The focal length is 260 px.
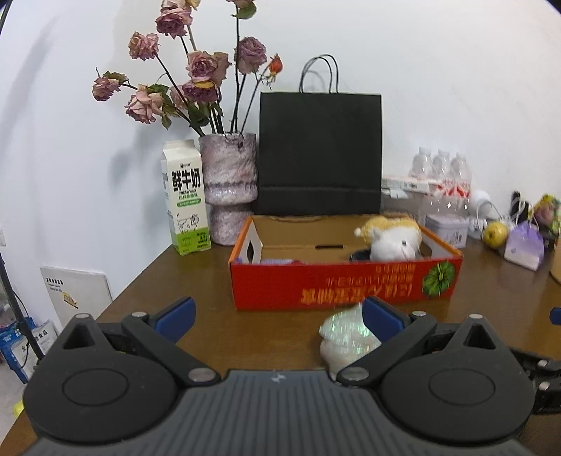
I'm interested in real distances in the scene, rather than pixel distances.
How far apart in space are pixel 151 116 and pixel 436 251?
1.783 feet

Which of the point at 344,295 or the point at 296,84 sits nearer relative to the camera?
the point at 344,295

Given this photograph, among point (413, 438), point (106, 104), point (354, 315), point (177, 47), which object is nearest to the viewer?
point (413, 438)

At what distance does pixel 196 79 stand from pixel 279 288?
14.33 inches

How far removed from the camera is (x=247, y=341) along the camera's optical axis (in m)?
0.28

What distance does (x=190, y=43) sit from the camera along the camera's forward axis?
52.9cm

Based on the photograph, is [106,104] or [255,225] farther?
[106,104]

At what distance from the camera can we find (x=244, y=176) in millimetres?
527

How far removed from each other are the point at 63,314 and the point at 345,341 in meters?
1.22

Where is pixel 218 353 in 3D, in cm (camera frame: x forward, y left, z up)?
(26.2, 6.7, -13.2)

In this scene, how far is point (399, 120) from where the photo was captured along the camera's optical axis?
57.4 centimetres

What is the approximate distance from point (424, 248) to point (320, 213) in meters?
0.22

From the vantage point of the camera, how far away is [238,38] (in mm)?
357

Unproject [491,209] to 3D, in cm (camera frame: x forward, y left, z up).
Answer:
(56.1, -60.4, 6.8)

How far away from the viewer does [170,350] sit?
0.224 ft

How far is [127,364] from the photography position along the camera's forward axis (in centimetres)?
5.6

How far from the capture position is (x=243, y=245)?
15.48 inches

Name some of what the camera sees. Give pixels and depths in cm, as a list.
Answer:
- iridescent bag [347,339]: 21.4 cm
- plush toy [393,239]: 32.5 cm
- red box [344,284]: 32.0 cm
